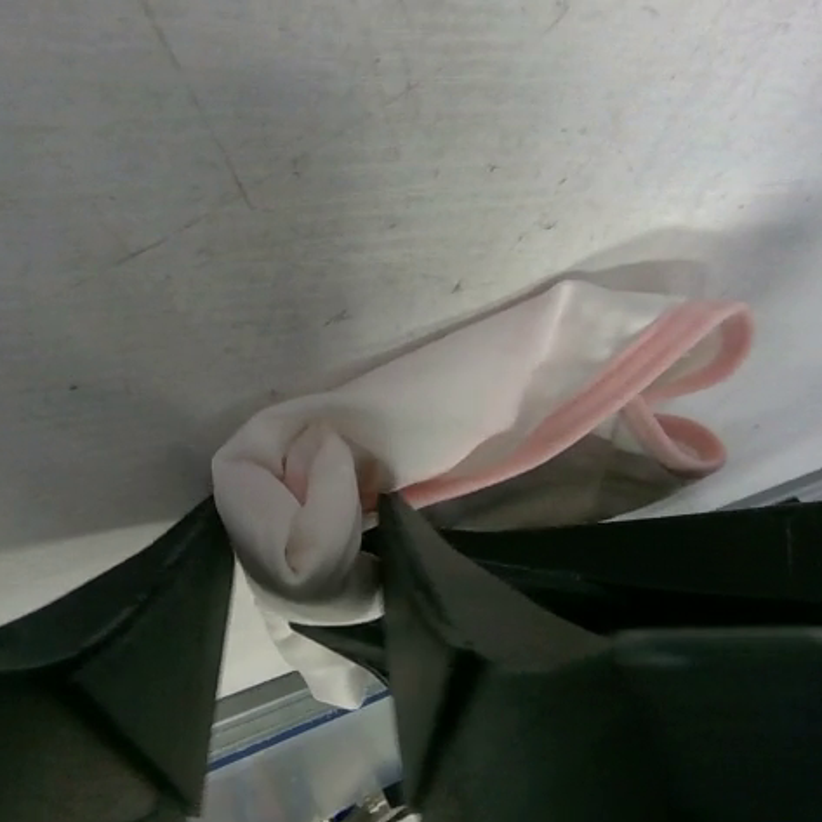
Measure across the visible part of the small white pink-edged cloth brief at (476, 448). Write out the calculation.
Real size ≈ 11.7 cm
Endpoints: (255, 593), (701, 301)
Size in pixels = sqrt((701 - 255)^2 + (593 - 301)^2) = 533 px
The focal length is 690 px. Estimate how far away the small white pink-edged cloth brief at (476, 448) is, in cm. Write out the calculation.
Distance = focal length * real size / size in pixels = 690 * 11.7 / 533 = 15.1 cm
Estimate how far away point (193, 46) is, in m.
0.075
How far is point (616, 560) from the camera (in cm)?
15.5
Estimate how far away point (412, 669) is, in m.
0.088
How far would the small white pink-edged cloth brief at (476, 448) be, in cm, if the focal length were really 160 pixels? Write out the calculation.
Distance = focal length * real size / size in pixels = 160 * 11.7 / 533 = 3.5 cm
